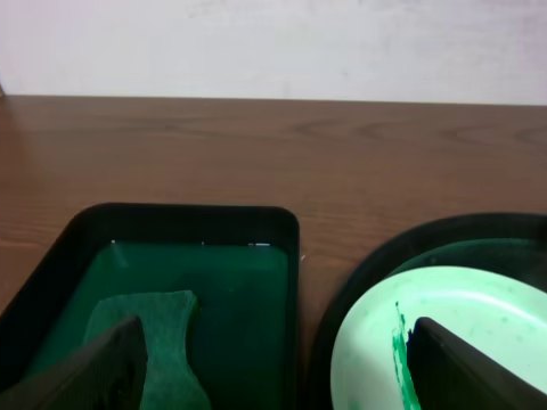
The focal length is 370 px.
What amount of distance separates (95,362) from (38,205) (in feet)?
1.270

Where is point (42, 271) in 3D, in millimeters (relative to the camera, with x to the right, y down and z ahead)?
(-176, 51, 282)

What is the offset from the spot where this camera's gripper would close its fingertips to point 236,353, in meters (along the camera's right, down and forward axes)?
(-0.025, 0.068, 0.157)

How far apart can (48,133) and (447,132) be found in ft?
1.808

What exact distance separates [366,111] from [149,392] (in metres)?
0.467

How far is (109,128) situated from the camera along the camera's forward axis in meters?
0.529

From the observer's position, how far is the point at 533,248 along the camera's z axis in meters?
0.314

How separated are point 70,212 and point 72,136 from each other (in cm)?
18.2

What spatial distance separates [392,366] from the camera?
237 millimetres

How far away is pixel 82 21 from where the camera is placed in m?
0.541

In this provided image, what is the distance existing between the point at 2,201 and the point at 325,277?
1.171 feet

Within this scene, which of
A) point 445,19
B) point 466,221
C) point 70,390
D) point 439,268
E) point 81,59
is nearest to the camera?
point 70,390

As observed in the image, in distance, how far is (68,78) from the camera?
59.9cm

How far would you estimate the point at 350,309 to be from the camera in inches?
10.53

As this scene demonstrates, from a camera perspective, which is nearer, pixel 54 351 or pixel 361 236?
pixel 54 351

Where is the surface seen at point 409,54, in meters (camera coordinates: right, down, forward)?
(0.194, -0.215, 0.523)

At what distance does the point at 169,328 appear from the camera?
23.7 cm

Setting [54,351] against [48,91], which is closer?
[54,351]

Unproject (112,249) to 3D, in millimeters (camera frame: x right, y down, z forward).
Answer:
(-145, 40, 333)

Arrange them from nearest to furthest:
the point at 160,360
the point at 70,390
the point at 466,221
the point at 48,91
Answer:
the point at 70,390 → the point at 160,360 → the point at 466,221 → the point at 48,91

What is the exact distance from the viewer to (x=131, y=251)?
1.087 ft

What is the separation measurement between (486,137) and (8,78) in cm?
73.8

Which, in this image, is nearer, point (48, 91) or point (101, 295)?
point (101, 295)

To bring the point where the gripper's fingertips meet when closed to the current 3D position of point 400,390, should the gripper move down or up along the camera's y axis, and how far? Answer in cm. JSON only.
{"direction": "down", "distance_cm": 8.0}

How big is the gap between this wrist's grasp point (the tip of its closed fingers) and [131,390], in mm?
37

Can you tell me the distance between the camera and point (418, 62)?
52.8 centimetres

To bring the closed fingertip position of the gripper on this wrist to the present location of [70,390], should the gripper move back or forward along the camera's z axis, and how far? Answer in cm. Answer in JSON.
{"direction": "back", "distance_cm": 3.1}
